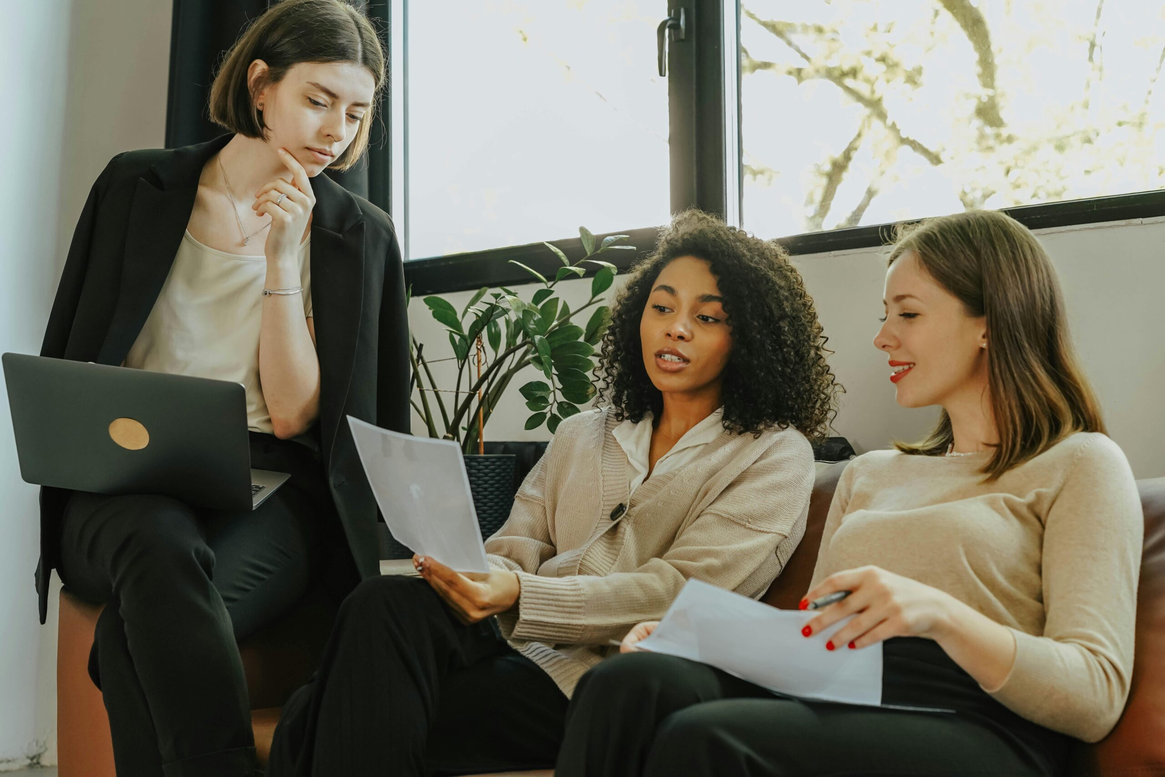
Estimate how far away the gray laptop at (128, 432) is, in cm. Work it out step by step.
Opposite edges: (16, 439), (289, 475)
Real size ≈ 37.7 cm
Size in the image = √((289 - 16)² + (475 - 439)²) = 275 px
Focal length ≈ 990 px
Depth = focal length × real size / size in the image = 990 × 37.7 / 275 = 135.7 cm
